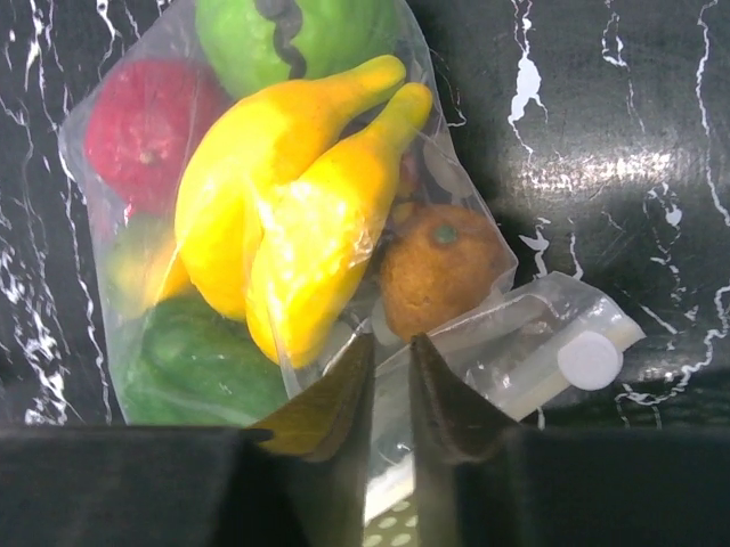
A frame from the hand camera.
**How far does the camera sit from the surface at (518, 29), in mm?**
around 217 millimeters

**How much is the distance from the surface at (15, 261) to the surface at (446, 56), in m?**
around 0.378 meters

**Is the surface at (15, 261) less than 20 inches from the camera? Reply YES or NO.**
YES

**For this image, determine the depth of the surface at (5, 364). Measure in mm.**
around 439 millimeters

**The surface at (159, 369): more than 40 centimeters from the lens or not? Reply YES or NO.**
NO

